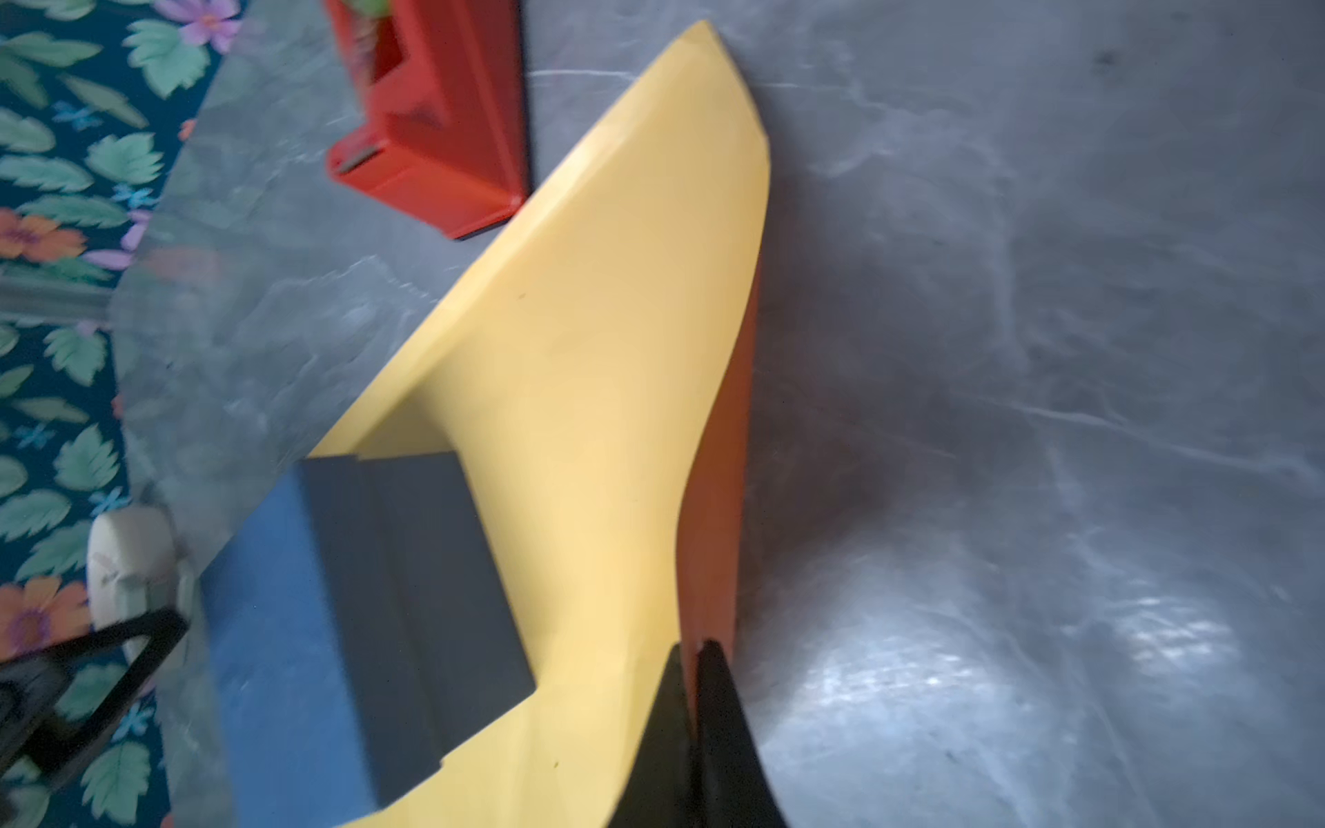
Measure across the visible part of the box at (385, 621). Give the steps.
Physical size ≈ 14.5 cm
Edges: (215, 678), (500, 583)
Size in pixels = √((500 - 215)² + (678 - 583)²) = 300 px
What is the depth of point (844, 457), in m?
0.154
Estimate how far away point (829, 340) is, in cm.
15.6
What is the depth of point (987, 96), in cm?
13.4
